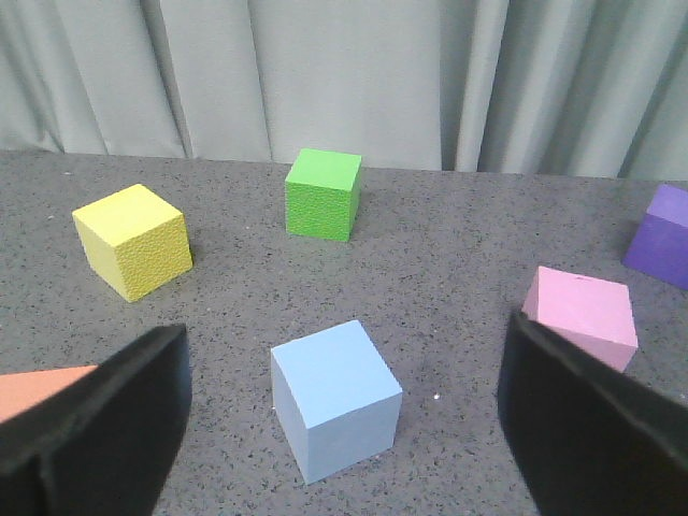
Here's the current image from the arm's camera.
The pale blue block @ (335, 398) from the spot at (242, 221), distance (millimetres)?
260 mm
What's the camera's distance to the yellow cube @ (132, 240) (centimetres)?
39.7 cm
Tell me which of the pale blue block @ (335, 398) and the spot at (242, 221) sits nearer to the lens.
the pale blue block @ (335, 398)
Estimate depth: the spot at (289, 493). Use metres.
0.314 m
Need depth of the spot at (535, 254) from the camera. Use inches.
19.6 in
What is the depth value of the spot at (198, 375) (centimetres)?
37.5 cm
